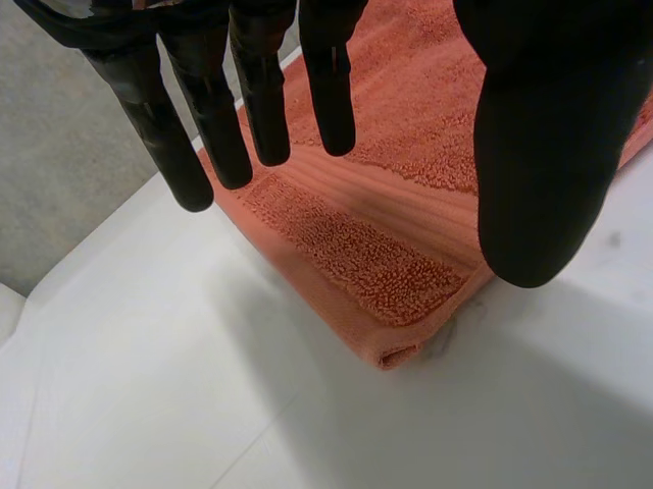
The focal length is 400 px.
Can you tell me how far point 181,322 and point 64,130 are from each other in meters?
0.46

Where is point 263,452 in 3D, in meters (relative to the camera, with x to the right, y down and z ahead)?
(-0.022, 0.071, 0.138)

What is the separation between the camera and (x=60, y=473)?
188 mm

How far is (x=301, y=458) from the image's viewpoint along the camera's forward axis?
0.13m

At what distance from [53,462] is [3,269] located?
0.46m

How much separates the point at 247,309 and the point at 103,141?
1.595 feet

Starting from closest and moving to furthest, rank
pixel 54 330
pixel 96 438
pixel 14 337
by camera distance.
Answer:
1. pixel 96 438
2. pixel 54 330
3. pixel 14 337

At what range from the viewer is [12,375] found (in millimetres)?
324

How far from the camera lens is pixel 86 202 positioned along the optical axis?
566 mm

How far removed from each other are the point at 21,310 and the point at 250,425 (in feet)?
1.65

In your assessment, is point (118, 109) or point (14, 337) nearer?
point (14, 337)

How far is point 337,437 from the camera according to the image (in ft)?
0.42

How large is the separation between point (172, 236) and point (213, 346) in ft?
0.54

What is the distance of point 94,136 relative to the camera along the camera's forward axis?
549mm

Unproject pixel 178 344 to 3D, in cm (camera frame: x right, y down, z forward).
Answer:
(-7.7, 5.0, 20.7)

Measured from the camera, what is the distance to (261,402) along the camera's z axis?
15.2 centimetres

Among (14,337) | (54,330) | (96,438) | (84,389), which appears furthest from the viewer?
(14,337)

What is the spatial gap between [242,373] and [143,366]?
0.07 metres

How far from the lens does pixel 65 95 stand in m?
0.52

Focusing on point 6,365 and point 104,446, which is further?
point 6,365

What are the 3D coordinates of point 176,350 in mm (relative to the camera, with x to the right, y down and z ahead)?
(-78, 53, 204)

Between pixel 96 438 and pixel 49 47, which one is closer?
pixel 96 438

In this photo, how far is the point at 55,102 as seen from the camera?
0.52 metres
